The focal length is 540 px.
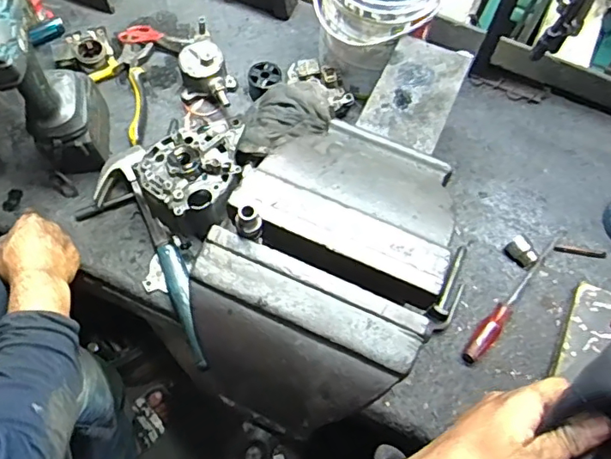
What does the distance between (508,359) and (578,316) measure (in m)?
0.107

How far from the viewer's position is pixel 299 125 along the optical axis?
80.3 cm

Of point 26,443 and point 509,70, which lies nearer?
point 26,443

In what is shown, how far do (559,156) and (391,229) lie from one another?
20.19 inches

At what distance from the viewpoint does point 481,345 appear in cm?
68.5

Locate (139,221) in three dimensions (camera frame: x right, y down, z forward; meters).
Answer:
(-0.237, -0.012, 0.768)

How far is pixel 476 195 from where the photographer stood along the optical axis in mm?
802

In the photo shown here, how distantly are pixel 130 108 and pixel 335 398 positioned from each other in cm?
61.9

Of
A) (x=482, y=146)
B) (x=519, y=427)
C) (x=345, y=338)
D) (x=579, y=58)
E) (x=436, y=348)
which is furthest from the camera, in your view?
(x=579, y=58)

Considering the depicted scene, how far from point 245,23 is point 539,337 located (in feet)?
2.264

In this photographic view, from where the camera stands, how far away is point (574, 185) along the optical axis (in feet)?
2.723

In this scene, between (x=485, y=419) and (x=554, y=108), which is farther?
(x=554, y=108)

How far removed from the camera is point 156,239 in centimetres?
73.7

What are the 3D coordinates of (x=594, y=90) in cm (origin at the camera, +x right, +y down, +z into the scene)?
(46.6, -22.3, 86.6)

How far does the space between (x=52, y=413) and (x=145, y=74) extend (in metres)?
0.579

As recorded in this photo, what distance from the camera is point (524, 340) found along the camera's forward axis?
2.351 feet

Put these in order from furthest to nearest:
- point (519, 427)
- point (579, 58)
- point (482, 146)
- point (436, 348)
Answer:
point (579, 58), point (482, 146), point (436, 348), point (519, 427)

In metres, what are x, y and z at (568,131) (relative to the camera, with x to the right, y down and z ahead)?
(0.425, -0.157, 0.868)

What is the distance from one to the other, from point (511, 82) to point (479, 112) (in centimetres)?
7.7

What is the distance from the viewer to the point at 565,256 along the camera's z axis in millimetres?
764

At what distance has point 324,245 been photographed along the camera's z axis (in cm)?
45.8

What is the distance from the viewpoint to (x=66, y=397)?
50.5 cm
